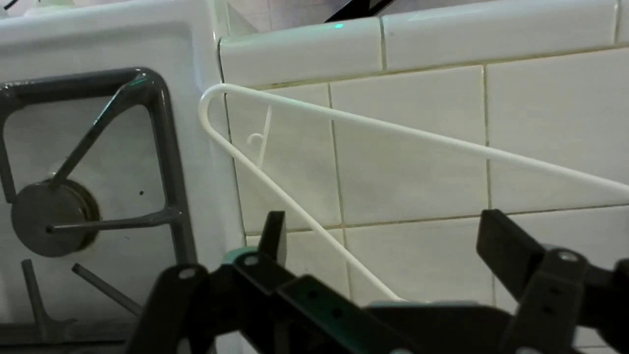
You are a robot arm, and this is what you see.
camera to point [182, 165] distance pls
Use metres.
Roughly 0.290 m.
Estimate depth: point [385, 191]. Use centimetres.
Approximately 27.6 cm.
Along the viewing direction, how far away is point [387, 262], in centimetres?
Estimated at 28.4 cm.
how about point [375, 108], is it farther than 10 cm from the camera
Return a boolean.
True
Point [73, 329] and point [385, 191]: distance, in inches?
I'd say 12.2 in.
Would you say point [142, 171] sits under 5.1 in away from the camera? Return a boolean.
False
